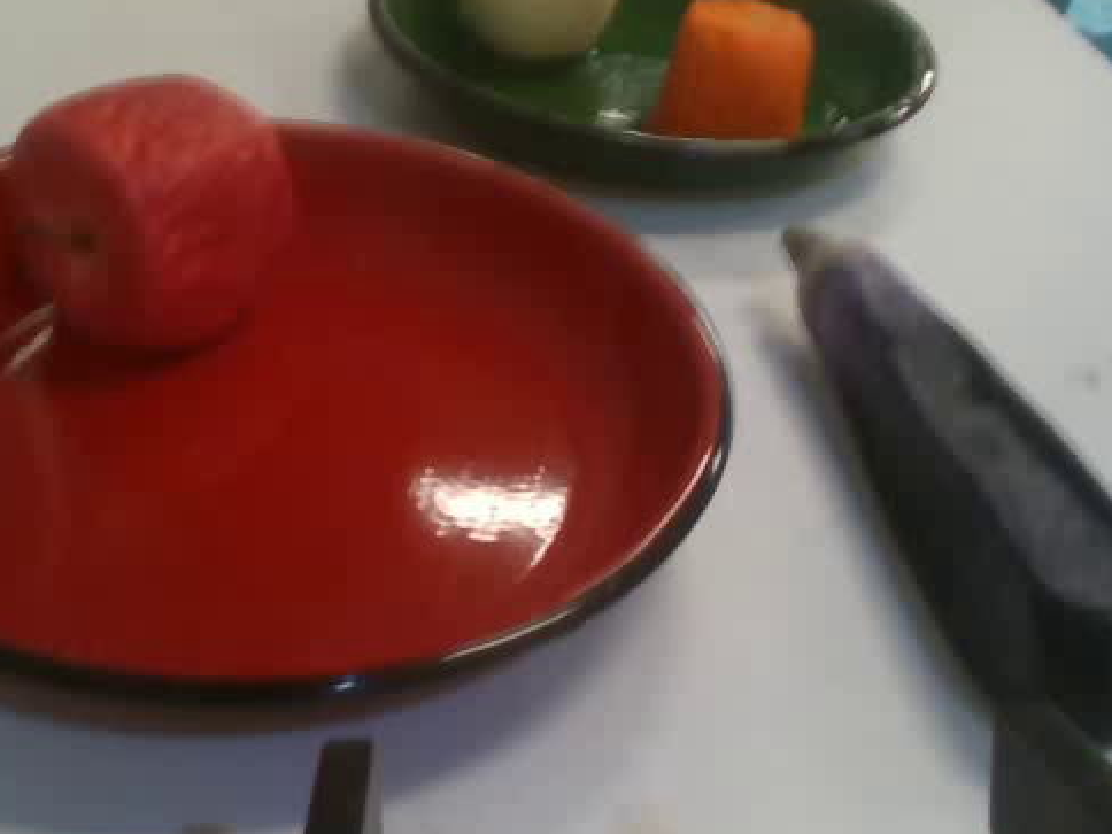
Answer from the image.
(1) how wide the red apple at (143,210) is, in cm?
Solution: About 7.6 centimeters across.
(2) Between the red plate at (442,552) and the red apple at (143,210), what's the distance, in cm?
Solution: That's roughly 11.9 centimeters.
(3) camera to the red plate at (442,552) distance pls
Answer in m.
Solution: Its depth is about 0.352 meters.
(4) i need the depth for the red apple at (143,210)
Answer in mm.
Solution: Looks like 365 millimeters.
